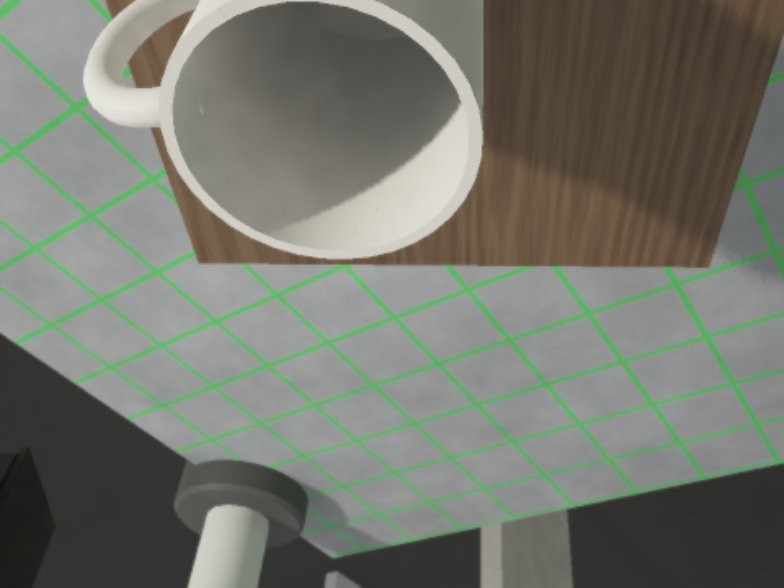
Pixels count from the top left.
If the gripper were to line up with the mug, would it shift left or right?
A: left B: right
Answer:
A
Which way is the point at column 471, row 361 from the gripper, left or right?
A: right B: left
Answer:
A
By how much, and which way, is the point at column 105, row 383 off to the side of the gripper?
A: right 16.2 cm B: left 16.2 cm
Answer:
B
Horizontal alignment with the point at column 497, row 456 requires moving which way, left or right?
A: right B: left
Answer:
A
